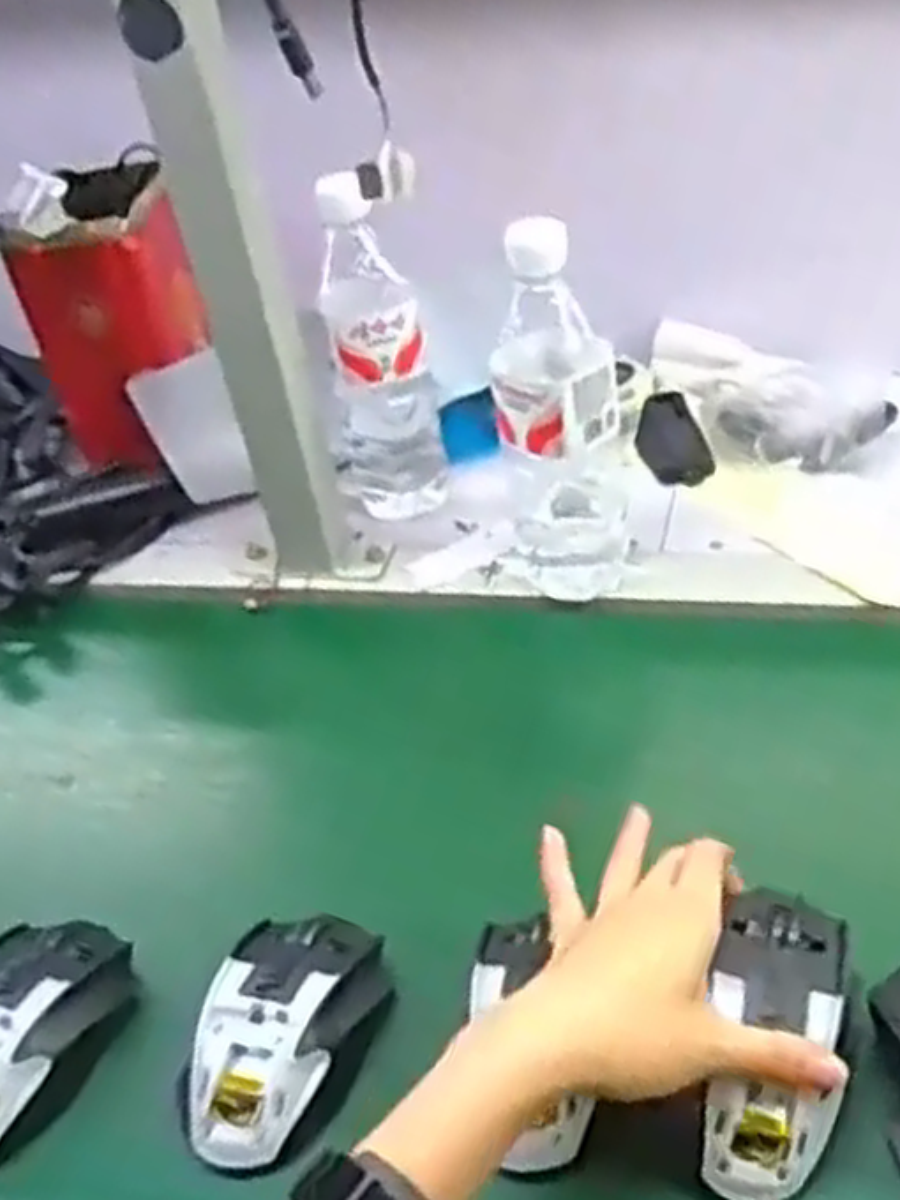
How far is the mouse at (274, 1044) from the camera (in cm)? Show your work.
Edge pixels: (337, 916), (212, 1168)
True size ≈ 12.1 cm
Apparent size = √((337 - 212)² + (1168 - 916)²) = 281 px
Focal length ≈ 1330 px
Depth = focal length · true size / apparent size = 1330 · 12.1 / 281 = 57.3 cm
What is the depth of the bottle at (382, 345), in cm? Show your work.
Edge pixels: (347, 169), (404, 520)
True size ≈ 23.0 cm
Apparent size = √((404 - 347)² + (520 - 169)²) = 356 px
Depth = focal length · true size / apparent size = 1330 · 23.0 / 356 = 85.9 cm
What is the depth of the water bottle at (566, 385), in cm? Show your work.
Edge pixels: (536, 216), (576, 603)
True size ≈ 22.6 cm
Apparent size = √((576 - 536)² + (603 - 216)²) = 389 px
Depth = focal length · true size / apparent size = 1330 · 22.6 / 389 = 77.3 cm
